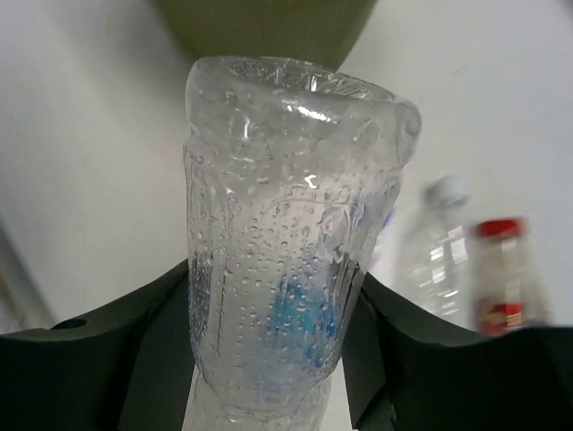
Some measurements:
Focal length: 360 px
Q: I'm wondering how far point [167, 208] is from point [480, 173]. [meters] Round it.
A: About 0.35 meters
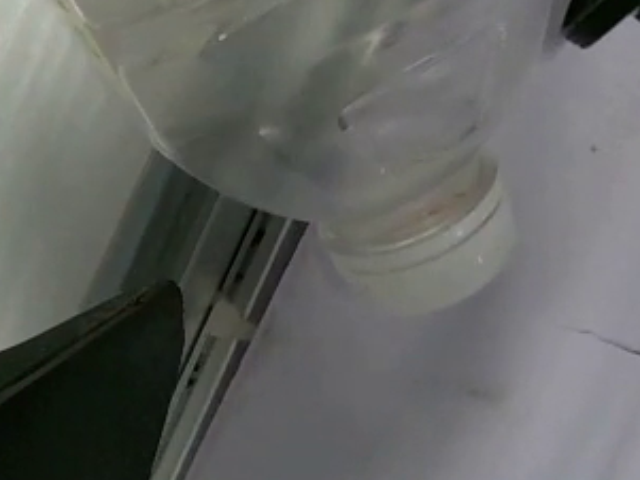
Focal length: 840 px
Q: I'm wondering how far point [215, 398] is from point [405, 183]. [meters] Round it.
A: About 0.09 meters
